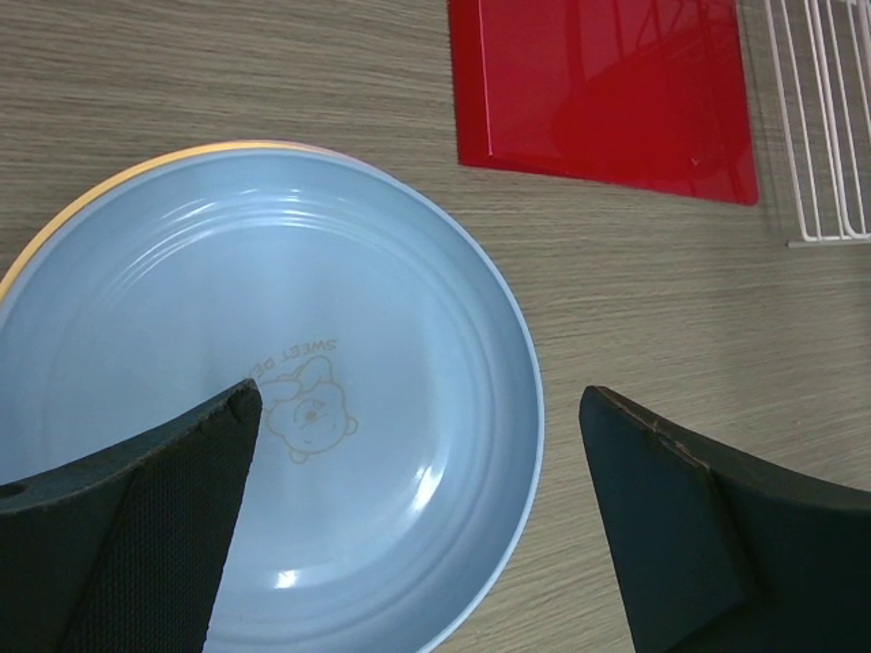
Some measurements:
> Of right or left, which half of the picture lacks the part of the light blue plate at (x=204, y=298)?
Right
> If the robot shifts sideways to the camera's right, does it go away from or toward the light blue plate at (x=204, y=298)?
Away from
